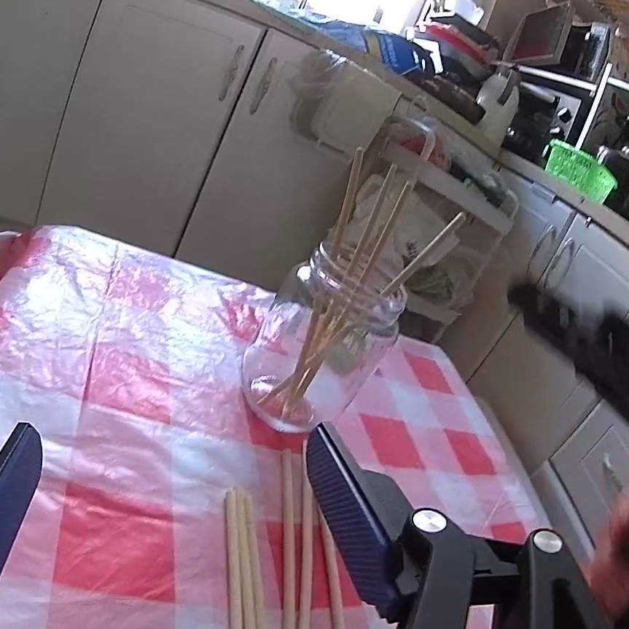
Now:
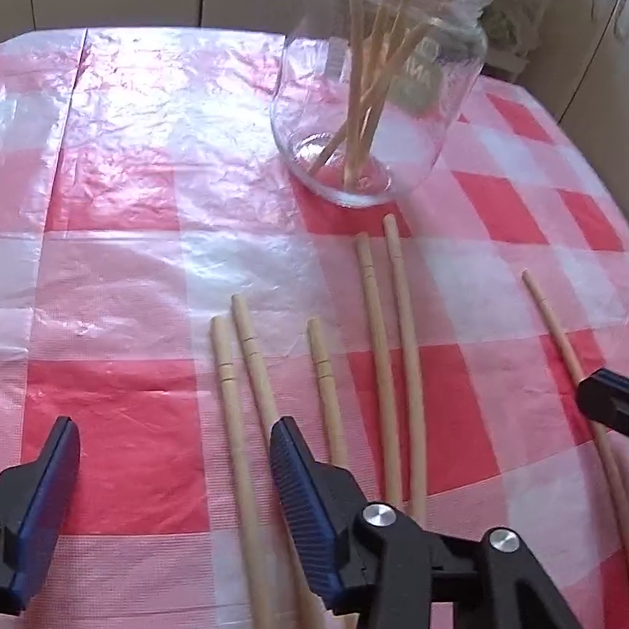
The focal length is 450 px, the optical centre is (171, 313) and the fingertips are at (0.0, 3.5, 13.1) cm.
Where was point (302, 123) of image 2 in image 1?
[260, 365]
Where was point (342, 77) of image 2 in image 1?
[297, 336]
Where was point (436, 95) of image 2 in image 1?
[356, 364]
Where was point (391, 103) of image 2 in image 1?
[325, 364]
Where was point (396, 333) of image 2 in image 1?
[300, 514]
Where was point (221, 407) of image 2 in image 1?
[188, 535]
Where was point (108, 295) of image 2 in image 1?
[121, 454]
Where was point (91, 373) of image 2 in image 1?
[108, 499]
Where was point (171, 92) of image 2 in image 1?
[174, 320]
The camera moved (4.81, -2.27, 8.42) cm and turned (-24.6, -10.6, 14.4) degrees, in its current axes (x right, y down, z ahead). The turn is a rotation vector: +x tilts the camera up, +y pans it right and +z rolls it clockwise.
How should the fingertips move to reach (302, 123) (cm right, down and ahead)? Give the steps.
In image 1: (260, 365)
Lens distortion: too large to triangulate
Depth ~ 17.7 cm
Right of the camera ~ 5.7 cm
Down from the camera ~ -8.3 cm
Offset = (right, down, depth) - fingertips = (5.7, -8.3, 17.7) - (0.0, 3.5, 13.1) = (5.7, -11.8, 4.6) cm
If I closed now, would that point be between the fingertips? no
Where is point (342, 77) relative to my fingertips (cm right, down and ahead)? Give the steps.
In image 1: (297, 336)
Lens distortion: too large to triangulate
Depth ~ 14.5 cm
Right of the camera ~ 6.5 cm
Down from the camera ~ -9.0 cm
Offset = (right, down, depth) - fingertips = (6.5, -9.0, 14.5) - (0.0, 3.5, 13.1) = (6.5, -12.5, 1.4) cm
If I closed now, would that point be between the fingertips? no
